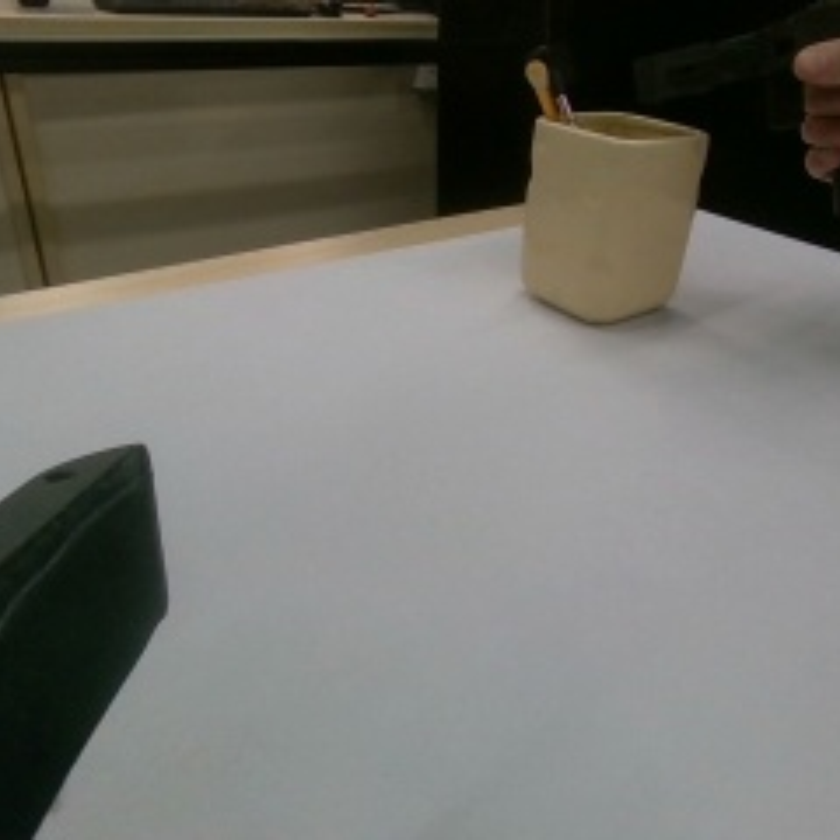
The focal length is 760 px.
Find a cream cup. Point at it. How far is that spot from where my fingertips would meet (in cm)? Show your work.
Where the fingertips would meet: at (513, 471), depth: about 11.4 cm
Cream cup: at (610, 218), depth: about 42.7 cm
Ahead = object depth - fingertip depth = 42.7 - 11.4 = 31.3 cm
Right of the fingertips: about 8.1 cm
Down from the fingertips: about -12.1 cm
Total distance = sqrt(ahead^2 + right^2 + down^2) = sqrt(31.3^2 + 8.1^2 + (-12.1)^2) = 34.5 cm
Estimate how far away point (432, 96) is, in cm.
187.1
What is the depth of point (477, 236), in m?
0.61
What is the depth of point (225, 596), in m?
0.25
